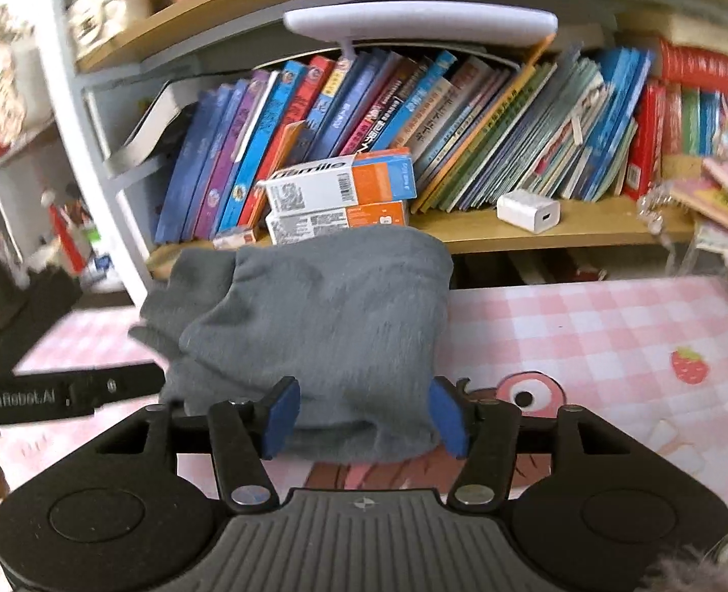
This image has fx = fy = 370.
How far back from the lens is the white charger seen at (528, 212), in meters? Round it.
0.32 meters
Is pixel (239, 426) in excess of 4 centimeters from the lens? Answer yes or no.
yes
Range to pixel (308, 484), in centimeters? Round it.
21 centimeters
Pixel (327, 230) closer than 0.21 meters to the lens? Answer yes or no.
no
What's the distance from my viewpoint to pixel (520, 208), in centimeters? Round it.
33 centimeters
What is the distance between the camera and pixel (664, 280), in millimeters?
292 millimeters
